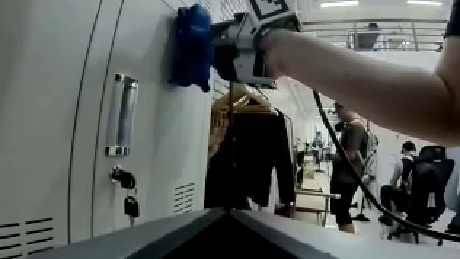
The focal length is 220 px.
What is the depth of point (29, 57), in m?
0.16
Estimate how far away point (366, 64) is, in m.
0.28
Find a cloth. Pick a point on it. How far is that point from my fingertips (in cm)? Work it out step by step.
Where the fingertips would meet: pixel (241, 205), depth ≈ 11.0 cm
Cloth: pixel (192, 47), depth ≈ 35.8 cm
Ahead = object depth - fingertip depth = 35.8 - 11.0 = 24.8 cm
Right of the fingertips ≈ -6.4 cm
Down from the fingertips ≈ -15.0 cm
Total distance = √(ahead² + right² + down²) = √(24.8² + (-6.4)² + (-15.0)²) = 29.7 cm
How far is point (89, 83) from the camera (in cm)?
22.6
